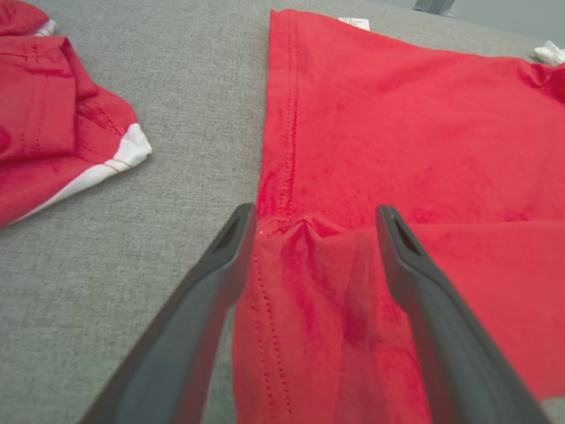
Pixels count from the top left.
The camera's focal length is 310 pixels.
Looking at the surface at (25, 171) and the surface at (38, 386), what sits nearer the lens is the surface at (38, 386).
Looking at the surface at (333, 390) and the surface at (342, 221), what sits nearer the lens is the surface at (333, 390).
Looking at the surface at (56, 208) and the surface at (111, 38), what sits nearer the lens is the surface at (56, 208).
